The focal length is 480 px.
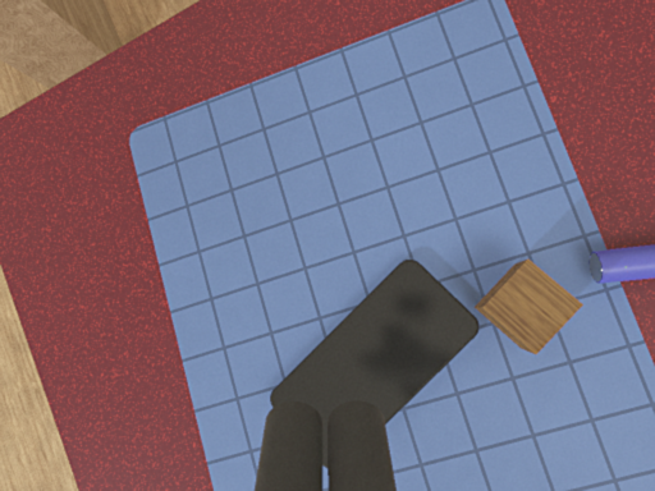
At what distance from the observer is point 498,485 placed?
31.6cm

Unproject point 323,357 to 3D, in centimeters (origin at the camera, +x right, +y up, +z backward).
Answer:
(-0.3, -7.9, -33.7)

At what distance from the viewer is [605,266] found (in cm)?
30.1

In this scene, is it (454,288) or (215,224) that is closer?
(454,288)

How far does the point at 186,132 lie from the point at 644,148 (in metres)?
0.337

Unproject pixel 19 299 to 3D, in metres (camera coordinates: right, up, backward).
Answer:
(-0.254, -0.045, -0.394)

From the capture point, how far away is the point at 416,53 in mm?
361

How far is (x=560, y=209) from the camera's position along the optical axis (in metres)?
0.330

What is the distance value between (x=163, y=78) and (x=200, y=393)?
10.06 inches

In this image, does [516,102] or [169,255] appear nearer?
[516,102]

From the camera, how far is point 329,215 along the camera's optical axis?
357 millimetres

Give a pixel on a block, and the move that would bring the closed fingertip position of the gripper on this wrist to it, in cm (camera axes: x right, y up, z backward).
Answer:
(528, 306), offset (12.2, 0.7, -17.4)

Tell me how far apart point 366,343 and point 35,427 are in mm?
1343

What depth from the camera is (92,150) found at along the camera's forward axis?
39.9 cm

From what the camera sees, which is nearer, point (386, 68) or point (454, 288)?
point (454, 288)

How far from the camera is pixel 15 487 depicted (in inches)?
50.81

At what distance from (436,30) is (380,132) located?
89mm

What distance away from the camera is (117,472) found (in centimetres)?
36.2

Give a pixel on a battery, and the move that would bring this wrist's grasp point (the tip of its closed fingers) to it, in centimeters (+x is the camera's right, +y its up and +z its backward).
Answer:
(623,264), offset (18.6, 3.2, -18.6)

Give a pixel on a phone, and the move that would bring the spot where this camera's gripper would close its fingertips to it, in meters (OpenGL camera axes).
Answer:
[383,348], offset (0.039, -0.028, -0.217)
